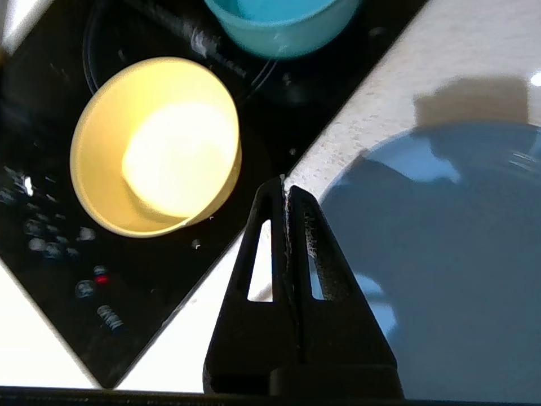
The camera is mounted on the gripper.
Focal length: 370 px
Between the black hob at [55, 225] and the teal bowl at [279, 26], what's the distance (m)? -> 0.235 m.
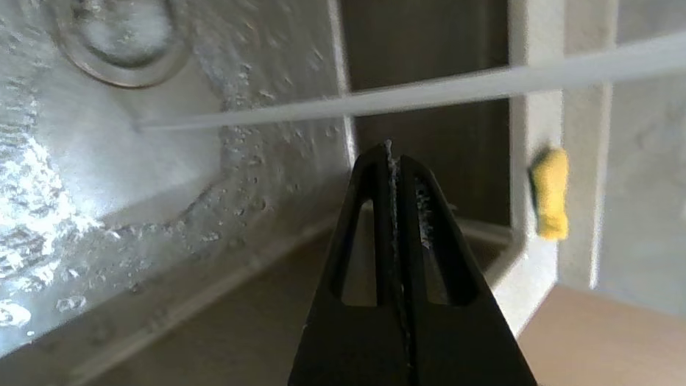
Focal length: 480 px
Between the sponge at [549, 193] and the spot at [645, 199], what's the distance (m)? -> 0.129 m.
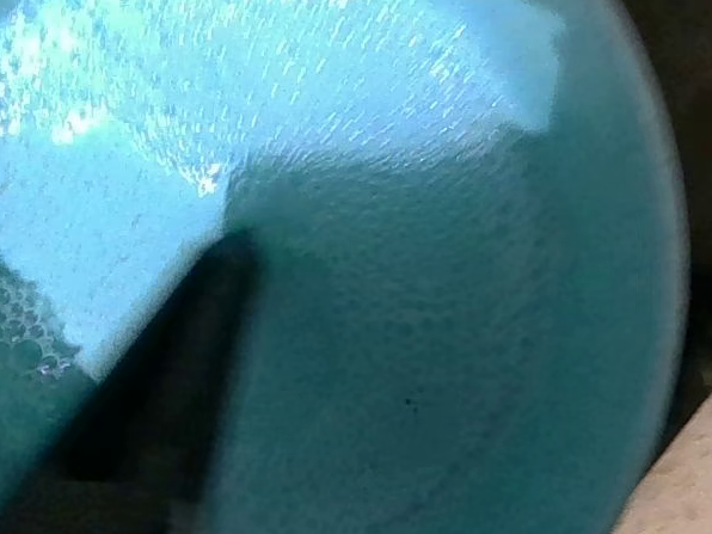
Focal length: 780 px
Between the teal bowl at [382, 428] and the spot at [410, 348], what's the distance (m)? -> 0.015 m.
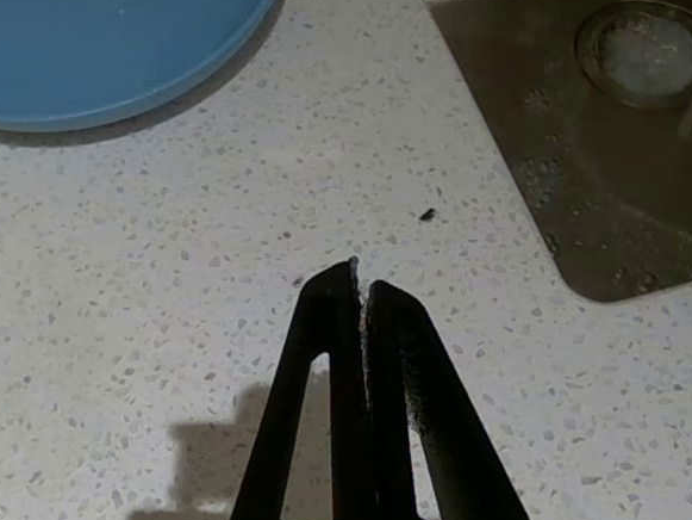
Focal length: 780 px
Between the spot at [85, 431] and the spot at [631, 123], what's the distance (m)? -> 0.530 m.
